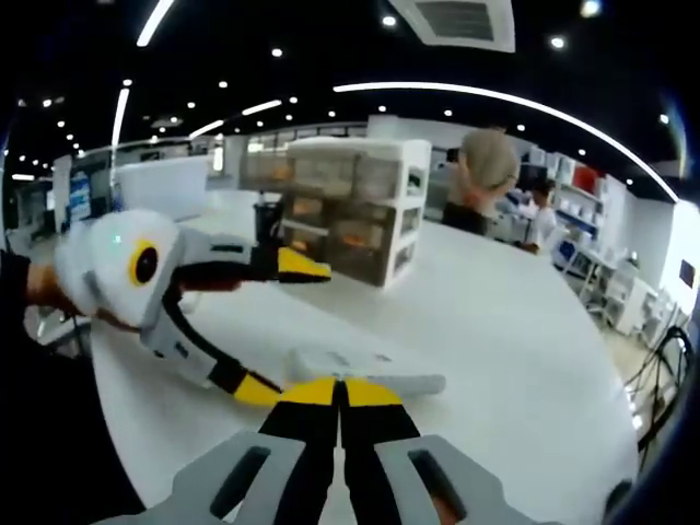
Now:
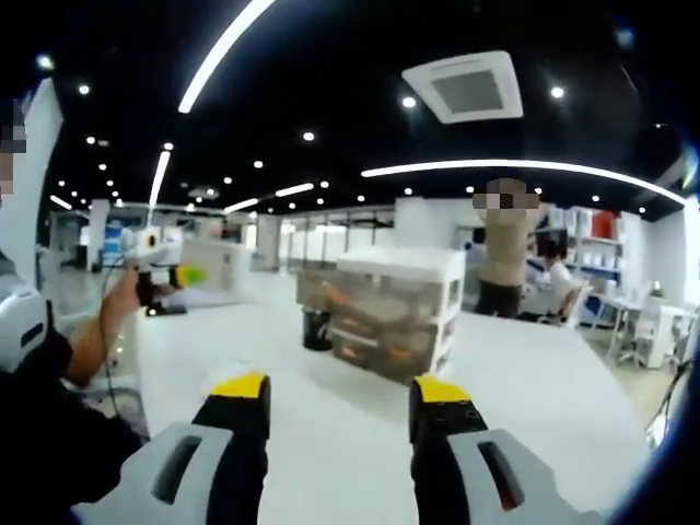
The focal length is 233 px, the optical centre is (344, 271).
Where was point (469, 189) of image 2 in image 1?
[448, 113]
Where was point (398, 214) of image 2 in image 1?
[371, 131]
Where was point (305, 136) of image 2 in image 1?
[273, 52]
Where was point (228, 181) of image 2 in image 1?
[191, 105]
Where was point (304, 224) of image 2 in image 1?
[272, 142]
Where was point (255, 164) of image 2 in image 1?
[219, 85]
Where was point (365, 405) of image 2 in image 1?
[315, 300]
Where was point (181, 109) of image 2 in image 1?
[139, 44]
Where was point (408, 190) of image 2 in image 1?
[382, 108]
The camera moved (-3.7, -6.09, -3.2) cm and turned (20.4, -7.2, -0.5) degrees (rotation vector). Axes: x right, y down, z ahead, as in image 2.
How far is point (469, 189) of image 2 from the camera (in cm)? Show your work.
In image 1: (448, 113)
Lens distortion: too large to triangulate
Estimated depth: about 421.0 cm
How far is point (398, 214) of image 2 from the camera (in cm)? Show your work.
In image 1: (371, 131)
Lens distortion: too large to triangulate
Estimated depth: about 507.0 cm
